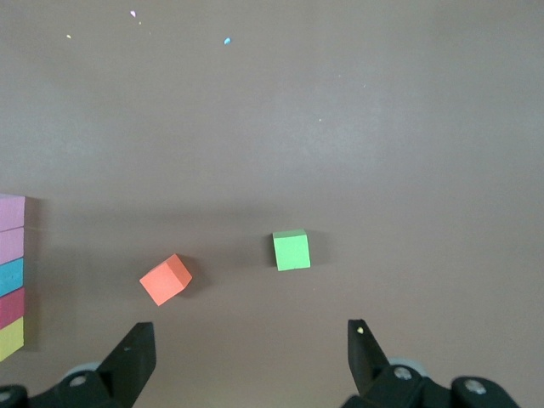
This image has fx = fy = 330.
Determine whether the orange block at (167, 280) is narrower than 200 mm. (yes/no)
Yes
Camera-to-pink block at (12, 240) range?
~608 mm
